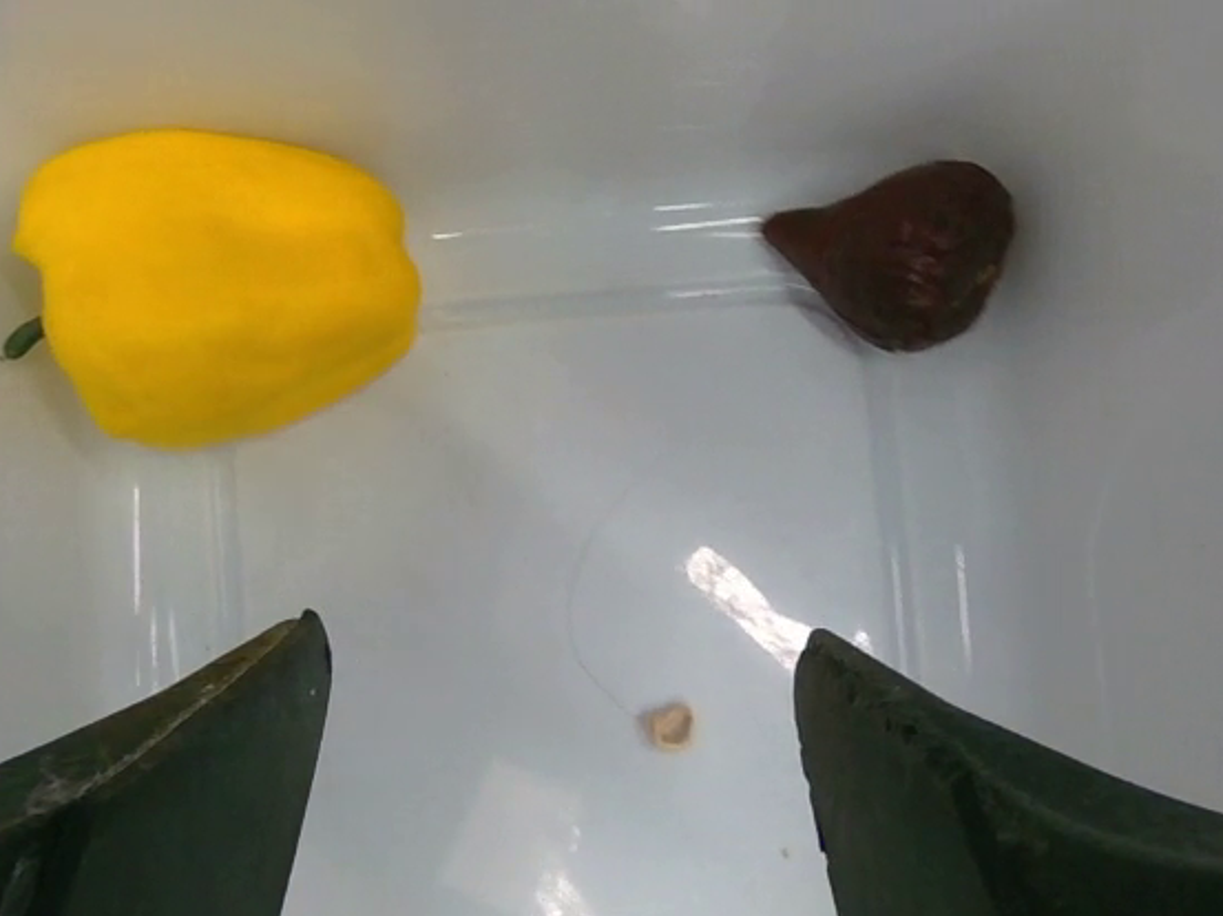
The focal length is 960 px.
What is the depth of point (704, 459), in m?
0.279
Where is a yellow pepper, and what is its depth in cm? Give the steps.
Pixel: (211, 244)
Edges: (42, 277), (416, 308)
Span in pixels = √((416 - 42)² + (308 - 277)²) = 375 px
Physical span ≈ 8.7 cm
Distance from the camera = focal length × physical span / span in pixels = 960 × 8.7 / 375 = 22.3 cm
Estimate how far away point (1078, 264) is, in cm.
22.5
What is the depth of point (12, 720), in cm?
23.3
